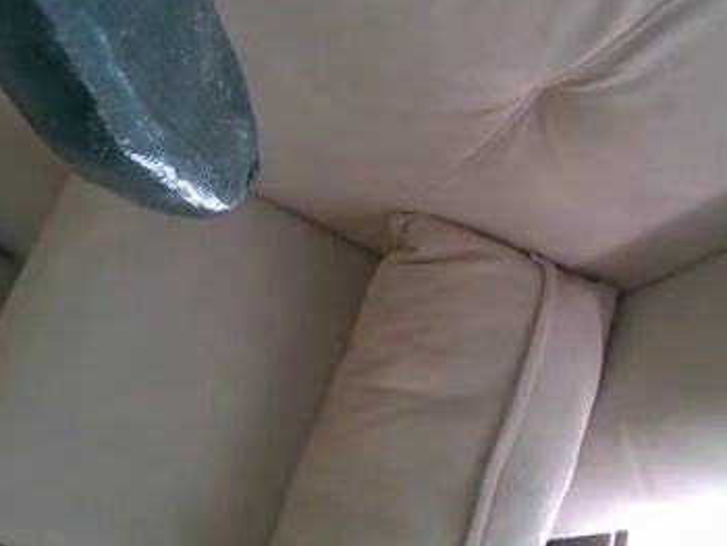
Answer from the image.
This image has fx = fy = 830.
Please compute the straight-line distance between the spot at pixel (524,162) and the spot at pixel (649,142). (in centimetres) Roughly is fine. 11 centimetres or so.
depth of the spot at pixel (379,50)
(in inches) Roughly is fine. That's 26 inches.
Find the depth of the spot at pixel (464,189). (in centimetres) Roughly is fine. 81 centimetres.
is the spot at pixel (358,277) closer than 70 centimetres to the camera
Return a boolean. False
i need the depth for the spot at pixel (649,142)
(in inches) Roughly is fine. 27 inches or so.
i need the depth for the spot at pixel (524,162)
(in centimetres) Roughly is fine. It's roughly 75 centimetres from the lens.
